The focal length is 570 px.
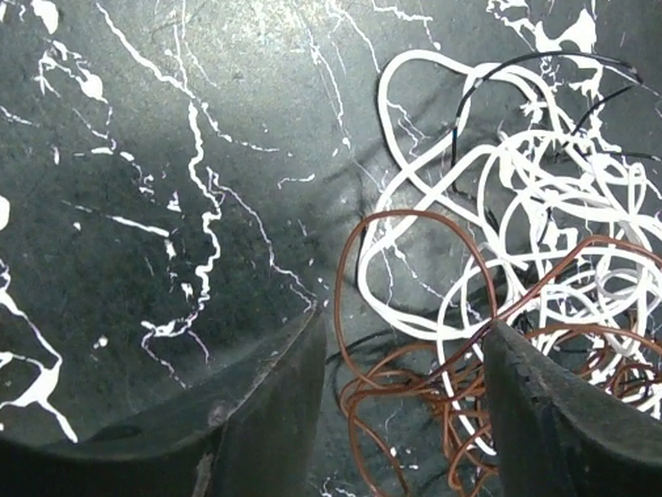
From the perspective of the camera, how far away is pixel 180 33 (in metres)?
0.184

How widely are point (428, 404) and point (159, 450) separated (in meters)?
0.184

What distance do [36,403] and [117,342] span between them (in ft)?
0.104

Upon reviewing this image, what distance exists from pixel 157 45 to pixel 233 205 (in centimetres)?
5.4

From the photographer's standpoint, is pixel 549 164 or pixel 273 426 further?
pixel 549 164

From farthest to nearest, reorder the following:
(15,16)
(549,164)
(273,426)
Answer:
(549,164)
(15,16)
(273,426)

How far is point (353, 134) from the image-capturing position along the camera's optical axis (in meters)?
0.202

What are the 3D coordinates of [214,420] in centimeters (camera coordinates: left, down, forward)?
(1.6, 2.4, 8.1)

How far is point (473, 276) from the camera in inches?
8.79

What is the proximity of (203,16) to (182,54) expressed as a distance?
0.014 metres

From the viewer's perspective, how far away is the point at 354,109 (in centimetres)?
20.0

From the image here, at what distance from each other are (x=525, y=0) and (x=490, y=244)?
9.3 cm

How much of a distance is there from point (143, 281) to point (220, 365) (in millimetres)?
40

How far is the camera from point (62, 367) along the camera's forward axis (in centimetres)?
19.8

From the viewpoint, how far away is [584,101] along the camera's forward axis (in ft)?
0.715

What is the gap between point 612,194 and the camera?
230mm

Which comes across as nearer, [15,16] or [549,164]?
[15,16]

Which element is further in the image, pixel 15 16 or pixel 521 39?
pixel 521 39

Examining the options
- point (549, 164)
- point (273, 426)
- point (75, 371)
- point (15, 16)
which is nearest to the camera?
point (273, 426)

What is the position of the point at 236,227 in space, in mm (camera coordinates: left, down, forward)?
(31, -7, 200)

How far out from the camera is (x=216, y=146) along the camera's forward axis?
0.193m

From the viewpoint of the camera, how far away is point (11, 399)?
197 millimetres

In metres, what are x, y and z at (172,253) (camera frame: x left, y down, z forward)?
(0.052, 0.002, 0.198)
